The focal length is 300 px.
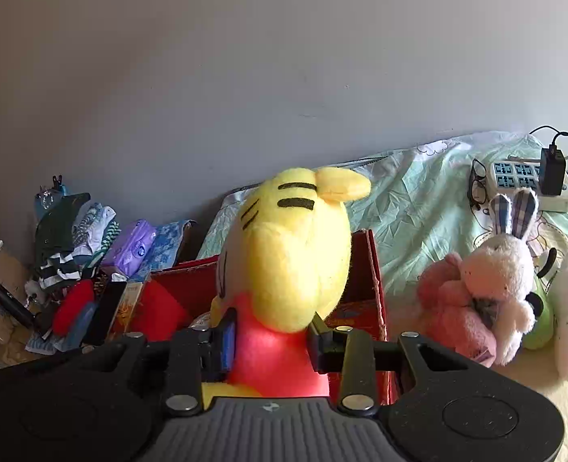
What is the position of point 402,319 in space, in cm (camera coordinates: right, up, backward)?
(14.8, -10.8, -34.2)

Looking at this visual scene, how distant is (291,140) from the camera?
0.642 metres

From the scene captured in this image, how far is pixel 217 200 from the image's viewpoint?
2.573ft

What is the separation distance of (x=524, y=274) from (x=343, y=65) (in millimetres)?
485

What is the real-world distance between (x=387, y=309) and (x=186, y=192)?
615 mm

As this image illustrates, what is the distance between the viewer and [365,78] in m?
0.524

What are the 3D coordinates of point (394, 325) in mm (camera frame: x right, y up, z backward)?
(137, -115, -342)

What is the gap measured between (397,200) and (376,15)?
35.2cm

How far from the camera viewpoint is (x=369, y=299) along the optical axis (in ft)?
1.082

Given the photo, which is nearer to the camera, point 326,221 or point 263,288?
point 263,288

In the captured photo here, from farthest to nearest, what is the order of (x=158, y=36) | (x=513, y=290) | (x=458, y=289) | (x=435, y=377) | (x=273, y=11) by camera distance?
(x=158, y=36) > (x=273, y=11) > (x=458, y=289) > (x=513, y=290) > (x=435, y=377)

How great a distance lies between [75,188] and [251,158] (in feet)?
2.079

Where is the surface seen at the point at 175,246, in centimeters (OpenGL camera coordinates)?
(-25.2, -3.5, -67.2)

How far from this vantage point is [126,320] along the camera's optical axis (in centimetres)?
53.0

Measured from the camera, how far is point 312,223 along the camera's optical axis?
118 millimetres

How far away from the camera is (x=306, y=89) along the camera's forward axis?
56.1cm

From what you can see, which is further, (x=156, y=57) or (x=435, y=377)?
(x=156, y=57)

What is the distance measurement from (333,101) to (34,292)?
3.508ft

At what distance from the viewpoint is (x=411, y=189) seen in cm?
50.6

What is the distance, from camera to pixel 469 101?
501 millimetres

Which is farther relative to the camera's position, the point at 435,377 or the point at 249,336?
the point at 249,336

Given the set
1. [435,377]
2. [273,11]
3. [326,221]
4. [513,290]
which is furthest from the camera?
[273,11]

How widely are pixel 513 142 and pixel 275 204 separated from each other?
2.088ft
